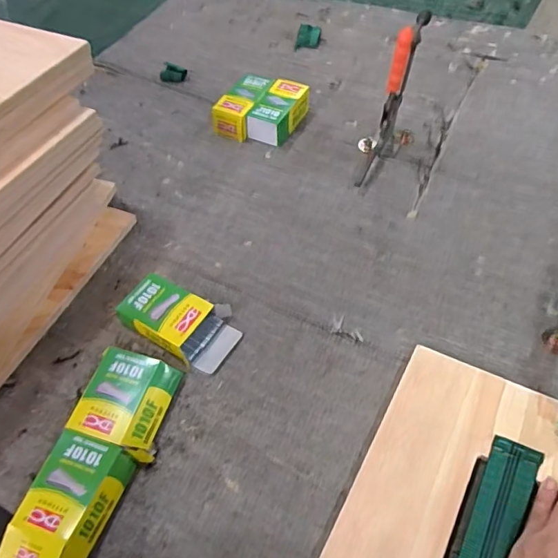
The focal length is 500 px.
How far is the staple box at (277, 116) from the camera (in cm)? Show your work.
Endpoints: (301, 82), (257, 141)
True size: about 13.2 cm
Apparent size = sqrt((301 - 257)^2 + (141 - 82)^2) = 74 px
Distance = focal length * true size / apparent size = 500 * 13.2 / 74 = 89.2 cm
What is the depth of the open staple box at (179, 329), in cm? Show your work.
Endpoints: (132, 289), (230, 352)
True size: about 15.4 cm
Apparent size = sqrt((230 - 132)^2 + (352 - 289)^2) = 117 px
Distance = focal length * true size / apparent size = 500 * 15.4 / 117 = 65.8 cm
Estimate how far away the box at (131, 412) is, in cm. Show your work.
Endpoints: (148, 356), (107, 442)
True size: about 11.4 cm
Apparent size = sqrt((148 - 107)^2 + (442 - 356)^2) = 95 px
Distance = focal length * true size / apparent size = 500 * 11.4 / 95 = 60.0 cm
